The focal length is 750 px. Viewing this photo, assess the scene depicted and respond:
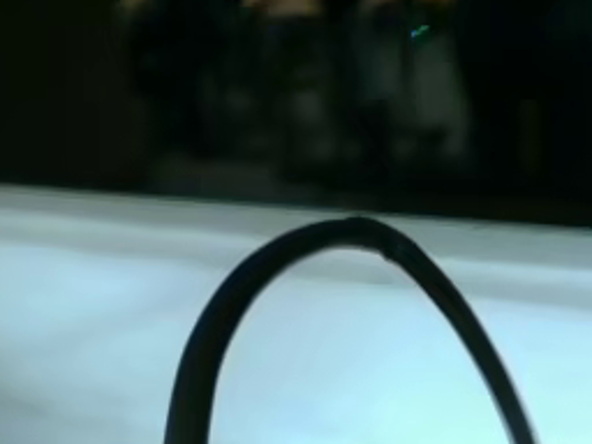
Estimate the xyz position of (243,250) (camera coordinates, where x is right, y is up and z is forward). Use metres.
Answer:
(-0.043, -0.023, 0.602)

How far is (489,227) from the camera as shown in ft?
1.897

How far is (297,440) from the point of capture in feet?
2.255

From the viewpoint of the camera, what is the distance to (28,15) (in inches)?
32.36

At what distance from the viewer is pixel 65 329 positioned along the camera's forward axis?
28.64 inches

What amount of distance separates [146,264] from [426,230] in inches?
9.24

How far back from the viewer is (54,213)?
2.256 feet

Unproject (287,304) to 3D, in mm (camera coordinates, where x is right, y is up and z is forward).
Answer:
(-9, -65, 605)

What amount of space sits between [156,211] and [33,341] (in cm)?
22.0

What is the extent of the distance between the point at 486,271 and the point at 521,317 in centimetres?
3.8

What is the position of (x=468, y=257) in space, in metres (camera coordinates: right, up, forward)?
(0.118, -0.025, 0.548)

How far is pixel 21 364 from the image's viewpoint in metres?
0.786

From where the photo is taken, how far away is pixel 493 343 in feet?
1.826

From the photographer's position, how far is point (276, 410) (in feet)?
2.216

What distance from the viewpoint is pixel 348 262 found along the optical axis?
22.21 inches
